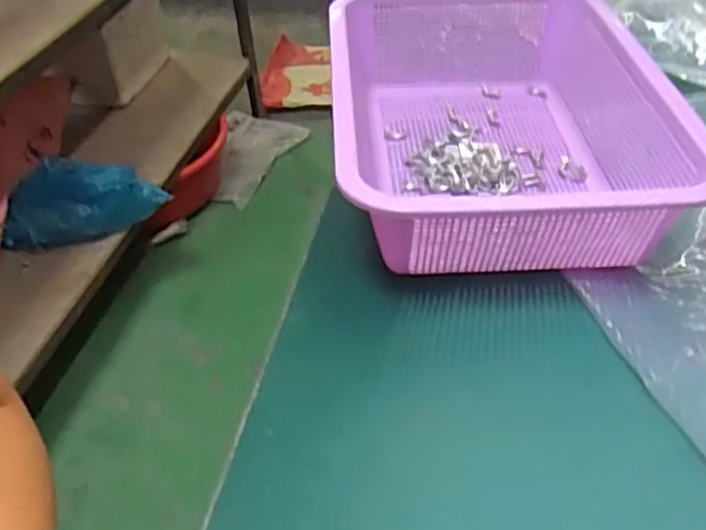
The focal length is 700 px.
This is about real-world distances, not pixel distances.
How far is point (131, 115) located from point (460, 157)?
3.810 feet

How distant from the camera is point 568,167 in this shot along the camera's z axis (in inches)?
20.27

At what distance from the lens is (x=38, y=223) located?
1.252 m

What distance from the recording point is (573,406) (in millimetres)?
361

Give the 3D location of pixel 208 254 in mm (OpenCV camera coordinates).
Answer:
(-319, -24, 1551)

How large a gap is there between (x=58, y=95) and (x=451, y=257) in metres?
1.252

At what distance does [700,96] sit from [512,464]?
0.395 m

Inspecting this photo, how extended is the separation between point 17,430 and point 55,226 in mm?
1002

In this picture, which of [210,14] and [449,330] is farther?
[210,14]

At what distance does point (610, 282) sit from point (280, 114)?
5.052 ft

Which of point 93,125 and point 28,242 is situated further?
point 93,125

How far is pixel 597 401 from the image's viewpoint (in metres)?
0.361

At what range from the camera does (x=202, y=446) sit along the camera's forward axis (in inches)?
46.20

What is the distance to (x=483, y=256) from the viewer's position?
416mm

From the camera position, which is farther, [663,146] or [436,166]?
[663,146]

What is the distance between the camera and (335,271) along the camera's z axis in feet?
1.443

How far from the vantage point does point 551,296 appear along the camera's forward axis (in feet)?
1.389

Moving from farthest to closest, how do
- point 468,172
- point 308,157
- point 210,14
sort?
point 210,14
point 308,157
point 468,172

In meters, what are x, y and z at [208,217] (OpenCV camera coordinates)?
(-0.336, -0.111, 1.634)

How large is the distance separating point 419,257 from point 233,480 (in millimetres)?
166

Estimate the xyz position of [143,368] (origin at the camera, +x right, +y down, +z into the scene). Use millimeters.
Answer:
(-400, 198, 1335)

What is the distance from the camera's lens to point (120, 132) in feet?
4.872

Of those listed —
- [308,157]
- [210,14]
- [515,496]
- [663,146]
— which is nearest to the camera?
[515,496]
